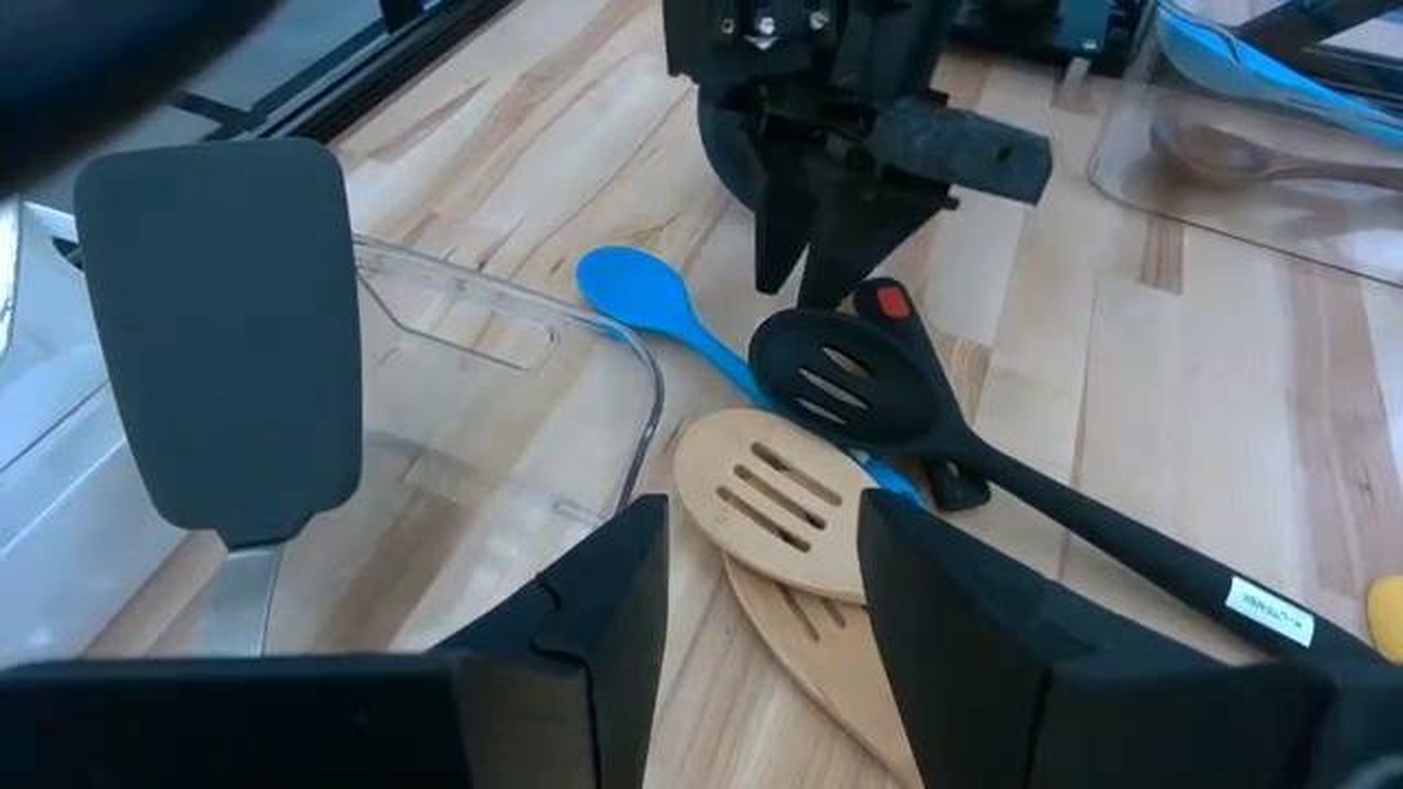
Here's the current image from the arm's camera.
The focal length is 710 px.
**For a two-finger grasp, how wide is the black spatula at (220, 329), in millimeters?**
Close to 70 millimeters.

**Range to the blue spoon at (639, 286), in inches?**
Looks like 13.6 inches.

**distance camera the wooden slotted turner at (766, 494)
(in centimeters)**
Close to 27.7 centimeters.

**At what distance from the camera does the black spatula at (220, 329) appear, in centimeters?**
I'd estimate 21.5 centimeters.

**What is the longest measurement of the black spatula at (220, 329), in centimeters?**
Estimated 14.6 centimeters.

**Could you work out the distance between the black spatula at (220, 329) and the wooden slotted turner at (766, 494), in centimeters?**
Roughly 19.2 centimeters in a straight line.

